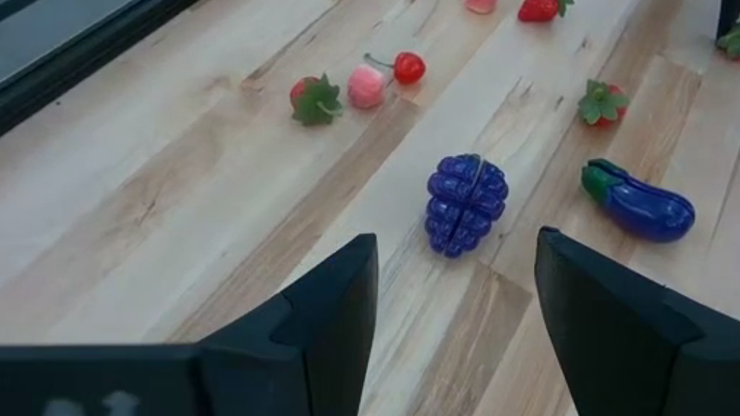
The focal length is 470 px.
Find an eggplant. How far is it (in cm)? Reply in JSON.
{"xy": [654, 213], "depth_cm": 29.9}
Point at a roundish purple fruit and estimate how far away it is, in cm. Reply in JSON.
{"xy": [469, 189], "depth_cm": 27.9}
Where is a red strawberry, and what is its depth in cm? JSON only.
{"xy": [546, 2], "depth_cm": 40.9}
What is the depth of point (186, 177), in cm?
31.7
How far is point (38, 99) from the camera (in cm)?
33.4
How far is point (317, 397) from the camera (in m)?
0.063
